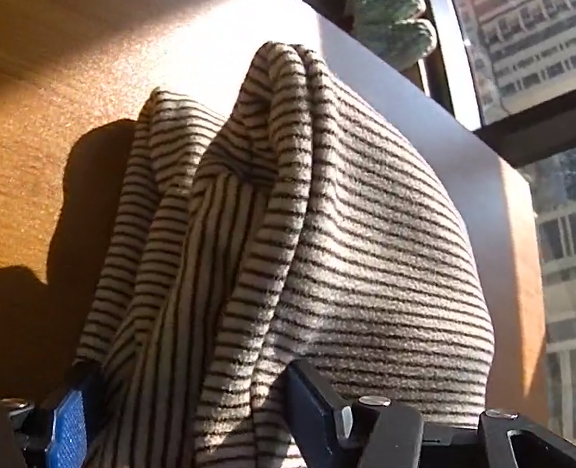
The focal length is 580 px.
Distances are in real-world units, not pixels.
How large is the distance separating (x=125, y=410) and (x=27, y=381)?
0.041m

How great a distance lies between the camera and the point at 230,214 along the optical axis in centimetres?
13.6

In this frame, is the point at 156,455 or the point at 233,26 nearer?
the point at 156,455

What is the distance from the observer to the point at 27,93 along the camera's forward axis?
168 mm

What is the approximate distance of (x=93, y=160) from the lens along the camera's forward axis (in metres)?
0.179

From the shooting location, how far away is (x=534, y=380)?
402mm

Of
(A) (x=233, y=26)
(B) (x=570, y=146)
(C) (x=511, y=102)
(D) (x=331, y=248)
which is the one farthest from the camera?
(C) (x=511, y=102)

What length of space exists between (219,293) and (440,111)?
11.61 inches

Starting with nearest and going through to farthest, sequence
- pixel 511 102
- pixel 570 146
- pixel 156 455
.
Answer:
pixel 156 455 → pixel 570 146 → pixel 511 102

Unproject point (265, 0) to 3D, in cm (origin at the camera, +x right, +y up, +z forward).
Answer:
(-0.8, 11.5, 27.3)

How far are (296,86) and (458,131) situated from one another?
28.7 cm

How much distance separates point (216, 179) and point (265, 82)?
0.092 ft

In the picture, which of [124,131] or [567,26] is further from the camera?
[567,26]

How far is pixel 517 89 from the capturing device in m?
1.103

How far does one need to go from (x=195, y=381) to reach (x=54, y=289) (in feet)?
0.195

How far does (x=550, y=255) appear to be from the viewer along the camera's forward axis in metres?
0.990

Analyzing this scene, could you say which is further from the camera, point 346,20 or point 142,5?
point 346,20

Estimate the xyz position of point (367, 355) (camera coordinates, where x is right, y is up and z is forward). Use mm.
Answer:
(21, -30, 145)

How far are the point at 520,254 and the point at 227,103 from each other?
294 millimetres

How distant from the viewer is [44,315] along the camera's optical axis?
0.505 feet

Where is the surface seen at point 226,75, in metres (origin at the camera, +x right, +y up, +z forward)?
(-0.024, 0.066, 0.237)

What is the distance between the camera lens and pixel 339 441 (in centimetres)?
9.9

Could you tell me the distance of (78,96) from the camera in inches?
7.14
